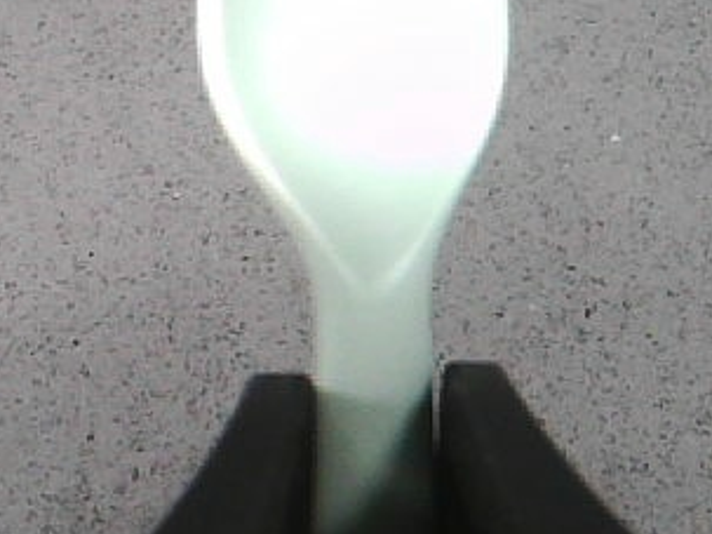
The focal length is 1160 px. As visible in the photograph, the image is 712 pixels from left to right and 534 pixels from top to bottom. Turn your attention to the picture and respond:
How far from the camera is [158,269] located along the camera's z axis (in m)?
0.42

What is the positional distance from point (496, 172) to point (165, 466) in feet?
0.53

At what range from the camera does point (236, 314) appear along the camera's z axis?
42.1cm

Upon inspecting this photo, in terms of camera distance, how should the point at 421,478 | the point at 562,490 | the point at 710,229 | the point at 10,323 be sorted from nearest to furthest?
the point at 562,490 < the point at 421,478 < the point at 10,323 < the point at 710,229

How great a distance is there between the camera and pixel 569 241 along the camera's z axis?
0.44m

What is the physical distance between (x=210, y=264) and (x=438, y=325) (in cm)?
8.6

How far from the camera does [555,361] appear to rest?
1.396 ft

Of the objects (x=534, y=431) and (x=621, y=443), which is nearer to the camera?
(x=534, y=431)

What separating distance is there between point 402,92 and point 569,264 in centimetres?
32.7

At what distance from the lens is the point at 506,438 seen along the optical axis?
0.332 ft

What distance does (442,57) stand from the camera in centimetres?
12.0

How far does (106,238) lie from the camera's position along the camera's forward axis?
426mm

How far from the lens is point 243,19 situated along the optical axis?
116 mm

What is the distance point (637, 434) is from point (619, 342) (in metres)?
0.03

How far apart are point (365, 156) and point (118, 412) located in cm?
30.7

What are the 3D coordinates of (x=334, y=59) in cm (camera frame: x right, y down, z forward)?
(-0.2, -2.1, 11.7)

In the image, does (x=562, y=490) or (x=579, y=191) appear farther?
(x=579, y=191)

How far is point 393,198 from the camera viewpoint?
0.12 m

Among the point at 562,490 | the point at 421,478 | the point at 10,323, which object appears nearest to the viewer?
the point at 562,490

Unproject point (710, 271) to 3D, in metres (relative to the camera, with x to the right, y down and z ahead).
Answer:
(0.133, 0.002, 0.440)

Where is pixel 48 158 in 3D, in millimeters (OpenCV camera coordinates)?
(-114, -40, 434)

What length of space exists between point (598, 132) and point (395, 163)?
35.0cm

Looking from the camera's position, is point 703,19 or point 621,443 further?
point 703,19
